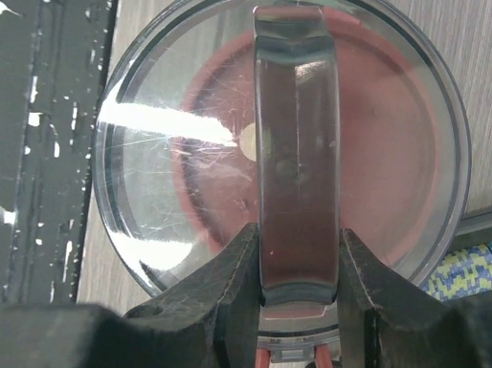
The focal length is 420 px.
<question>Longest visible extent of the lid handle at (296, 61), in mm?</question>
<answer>93 millimetres</answer>
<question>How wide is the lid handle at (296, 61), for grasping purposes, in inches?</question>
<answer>0.9 inches</answer>
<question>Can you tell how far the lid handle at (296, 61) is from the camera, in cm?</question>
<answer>11.4 centimetres</answer>
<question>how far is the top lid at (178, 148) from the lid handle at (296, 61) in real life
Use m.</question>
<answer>0.063 metres</answer>
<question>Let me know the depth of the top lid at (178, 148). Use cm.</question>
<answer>15.3 centimetres</answer>
